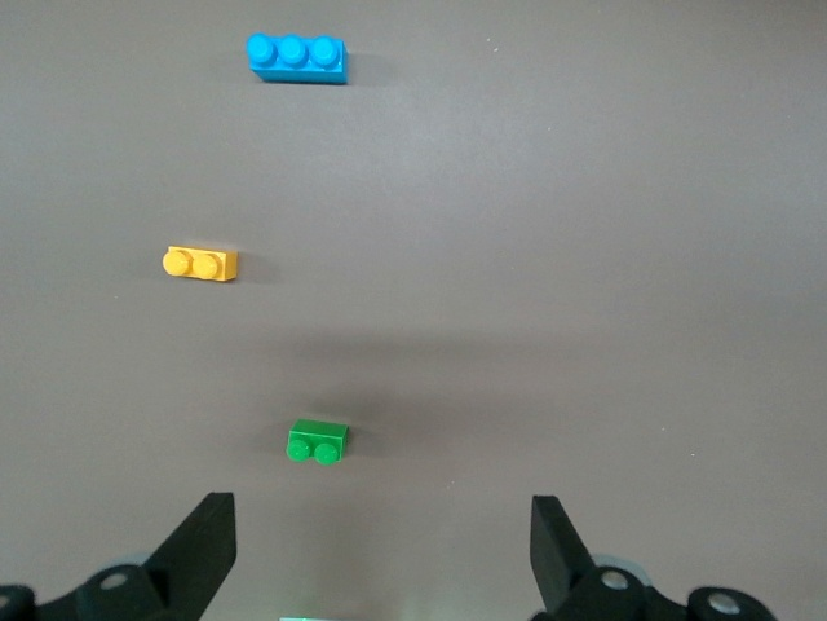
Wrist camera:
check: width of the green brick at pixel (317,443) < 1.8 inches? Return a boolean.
False
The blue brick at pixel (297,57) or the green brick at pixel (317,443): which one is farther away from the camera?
green brick
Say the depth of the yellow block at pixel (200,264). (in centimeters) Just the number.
53.2
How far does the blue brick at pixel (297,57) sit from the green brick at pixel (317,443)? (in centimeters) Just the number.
41.2
